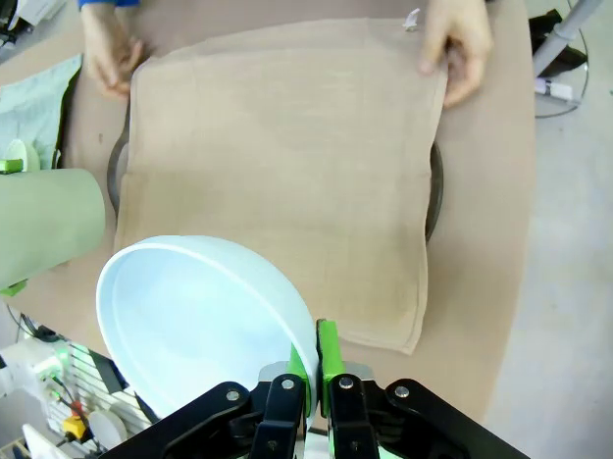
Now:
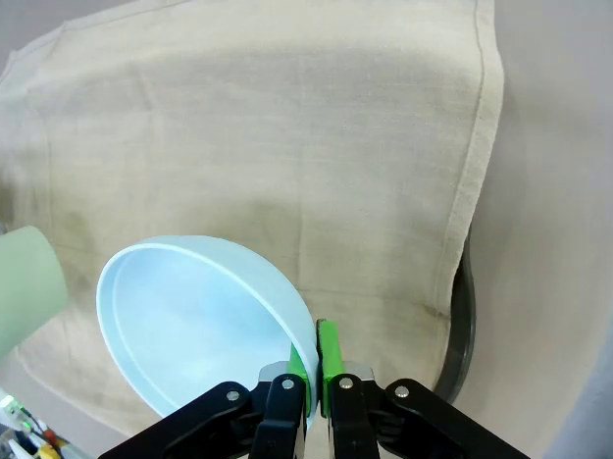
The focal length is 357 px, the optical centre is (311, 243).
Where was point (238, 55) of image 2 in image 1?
[327, 57]
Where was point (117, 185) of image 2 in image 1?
[247, 121]
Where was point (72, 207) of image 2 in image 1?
[208, 136]
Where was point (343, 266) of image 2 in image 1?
[377, 154]
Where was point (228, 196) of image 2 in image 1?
[318, 123]
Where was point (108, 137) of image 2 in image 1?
[243, 96]
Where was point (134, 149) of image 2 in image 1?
[262, 102]
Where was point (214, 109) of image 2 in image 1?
[312, 82]
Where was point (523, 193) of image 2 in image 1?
[462, 118]
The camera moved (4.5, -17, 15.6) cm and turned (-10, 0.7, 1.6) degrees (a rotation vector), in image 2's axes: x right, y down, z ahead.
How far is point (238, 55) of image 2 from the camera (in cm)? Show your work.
Same point in image 1: (327, 57)
Lens distortion: too large to triangulate
Depth by eye ≈ 16.2 cm
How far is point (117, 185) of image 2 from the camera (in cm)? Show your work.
Same point in image 1: (247, 121)
Lens distortion: too large to triangulate
Depth by eye ≈ 21.1 cm
